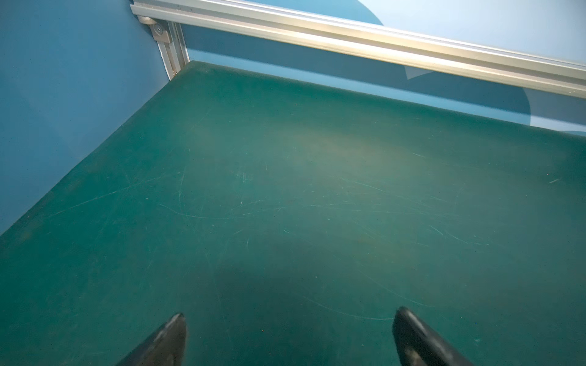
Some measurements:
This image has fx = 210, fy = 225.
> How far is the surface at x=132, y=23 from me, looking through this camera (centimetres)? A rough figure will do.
The surface at x=132, y=23 sits about 30 cm away.
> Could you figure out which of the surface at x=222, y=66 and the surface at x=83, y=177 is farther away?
It would be the surface at x=222, y=66.
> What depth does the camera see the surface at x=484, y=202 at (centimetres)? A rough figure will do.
The surface at x=484, y=202 sits about 24 cm away.
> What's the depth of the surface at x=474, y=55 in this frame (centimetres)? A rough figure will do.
Looks like 28 cm.
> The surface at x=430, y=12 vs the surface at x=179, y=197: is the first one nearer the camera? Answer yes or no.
No.
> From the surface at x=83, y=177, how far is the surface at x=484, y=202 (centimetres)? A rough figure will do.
44 cm
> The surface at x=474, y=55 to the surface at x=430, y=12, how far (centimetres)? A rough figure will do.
~8 cm
